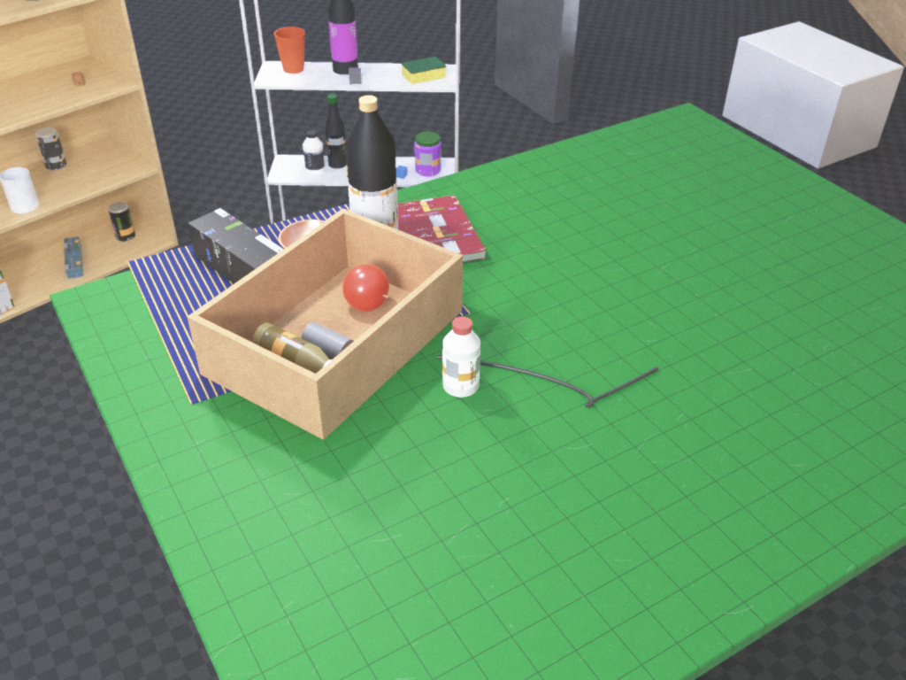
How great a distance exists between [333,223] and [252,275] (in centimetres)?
20.5

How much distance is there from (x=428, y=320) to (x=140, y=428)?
0.486m

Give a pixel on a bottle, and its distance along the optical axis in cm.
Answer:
(290, 347), 147.1 cm

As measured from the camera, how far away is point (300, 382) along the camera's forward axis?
1.332 metres

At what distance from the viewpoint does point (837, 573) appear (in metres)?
1.210

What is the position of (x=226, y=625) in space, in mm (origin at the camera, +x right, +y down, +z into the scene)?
(-283, 356, 1143)

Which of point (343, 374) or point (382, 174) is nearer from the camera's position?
point (343, 374)

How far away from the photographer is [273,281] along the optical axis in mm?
1547

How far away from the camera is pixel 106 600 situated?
205.5cm

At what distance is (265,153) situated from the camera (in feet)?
11.898

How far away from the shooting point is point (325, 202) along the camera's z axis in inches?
131.99

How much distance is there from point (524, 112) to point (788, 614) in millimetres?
3058

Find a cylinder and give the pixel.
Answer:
[326, 339]

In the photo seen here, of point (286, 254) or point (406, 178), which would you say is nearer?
point (286, 254)

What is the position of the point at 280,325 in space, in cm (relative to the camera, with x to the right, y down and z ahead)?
(-29.9, -2.5, 158.6)

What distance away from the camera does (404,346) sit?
1.493 meters

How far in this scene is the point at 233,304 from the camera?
1.480 metres

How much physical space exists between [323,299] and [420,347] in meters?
0.221

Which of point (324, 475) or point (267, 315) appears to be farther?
point (267, 315)
